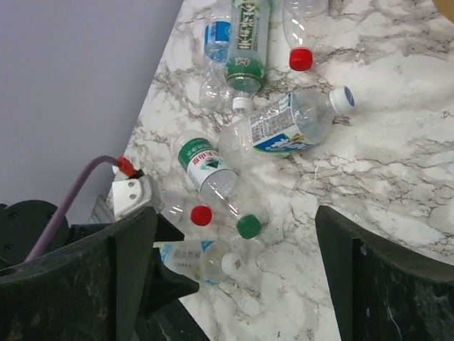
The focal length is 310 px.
(1) Determine the bigger item in real life: the red cap located at (301, 55) or the bottle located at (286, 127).
Solution: The bottle
(2) Going from the white cap located at (340, 96) to the red cap located at (301, 55), what are the camera-frame left/right, up/down and forward/back distances?
Solution: Left 3.5 centimeters, up 6.9 centimeters, forward 5.7 centimeters
(3) As seen in the frame, should the red cap located at (301, 55) be carried up or down to reach the bottle?
Solution: Down
